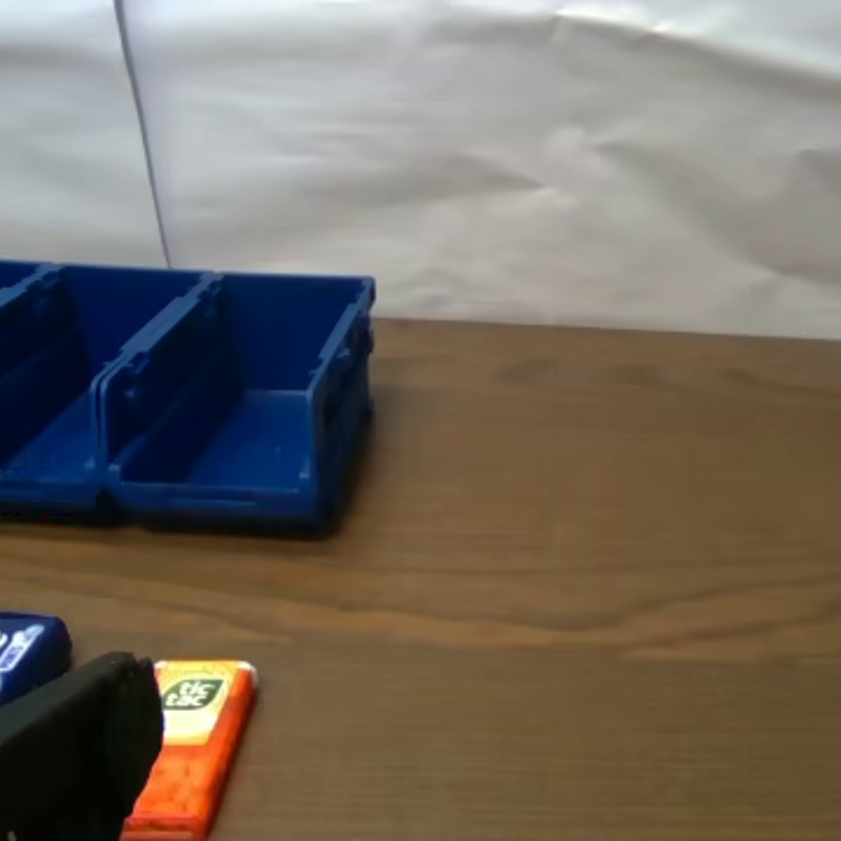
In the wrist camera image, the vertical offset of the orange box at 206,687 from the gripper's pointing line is 5.7 inches down.
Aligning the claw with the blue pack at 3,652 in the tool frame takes 7.6 inches to the left and 5.2 inches down.
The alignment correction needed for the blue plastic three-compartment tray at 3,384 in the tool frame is 11.4 inches to the left and 4.0 inches down.
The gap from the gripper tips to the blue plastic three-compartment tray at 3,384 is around 16.9 inches.
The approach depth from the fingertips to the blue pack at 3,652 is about 5.1 inches.
